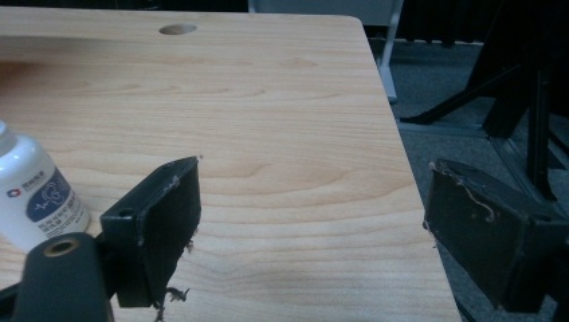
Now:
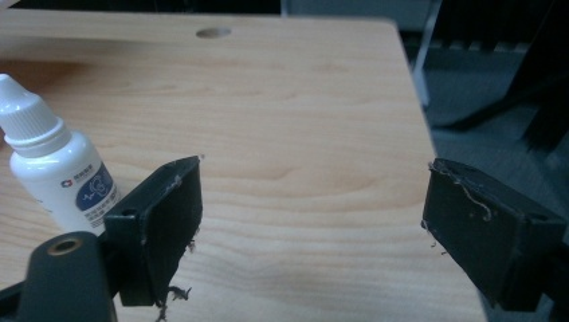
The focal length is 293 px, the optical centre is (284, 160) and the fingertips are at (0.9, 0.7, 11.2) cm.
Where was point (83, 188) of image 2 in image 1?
[35, 197]
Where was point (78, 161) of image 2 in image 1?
[27, 168]
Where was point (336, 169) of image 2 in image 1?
[307, 164]
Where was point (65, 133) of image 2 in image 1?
[9, 137]
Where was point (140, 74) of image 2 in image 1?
[99, 73]
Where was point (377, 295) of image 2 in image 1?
[352, 287]
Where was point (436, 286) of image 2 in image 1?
[409, 273]
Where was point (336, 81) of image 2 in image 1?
[305, 75]
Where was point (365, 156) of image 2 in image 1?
[336, 149]
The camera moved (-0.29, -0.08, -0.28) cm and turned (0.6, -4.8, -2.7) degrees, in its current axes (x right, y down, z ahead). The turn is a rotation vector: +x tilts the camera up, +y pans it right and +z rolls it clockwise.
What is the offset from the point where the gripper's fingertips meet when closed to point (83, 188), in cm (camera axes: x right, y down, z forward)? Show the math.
Match in image 1: (35, 197)
Lens distortion: small, but the point shifts too little to triangulate reliably
Depth by eye ≈ 13.3 cm
Right of the camera = (x − centre x) × depth / focal length = (83 − 284) × 13.3 / 293 = -9.1 cm
Down from the camera = (y − centre y) × depth / focal length = (188 − 160) × 13.3 / 293 = 1.3 cm
From the fingertips = (right, down, depth) − fingertips = (-9.1, 1.3, 13.3) − (0.9, 0.7, 11.2) = (-10.0, 0.6, 2.1) cm
Between the fingers? no
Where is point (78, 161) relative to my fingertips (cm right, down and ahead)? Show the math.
Match in image 1: (27, 168)
Lens distortion: small
With the camera's turn undone = (27, 168) rotated by (-0.6, 4.8, 2.7) degrees = (67, 160)
Disparity in x = 67 − 78 = -11 px
Pixels from centre = 67 − 284 = -217 px
Depth = (focal length × move right − pixels from centre × move ahead) / disparity = (293 × (-0.29) − (-217) × (-0.28)) / (-11) = (-84.97 − 60.76) / (-11) = -145.73 / (-11) = 13.2 cm
Right of the camera = (x − centre x) × depth / focal length = (78 − 284) × 13.2 / 293 = -9.3 cm
Down from the camera = (y − centre y) × depth / focal length = (161 − 160) × 13.2 / 293 = 0.0 cm
From the fingertips = (right, down, depth) − fingertips = (-9.3, 0.0, 13.2) − (0.9, 0.7, 11.2) = (-10.2, -0.7, 2.0) cm
Between the fingers? no
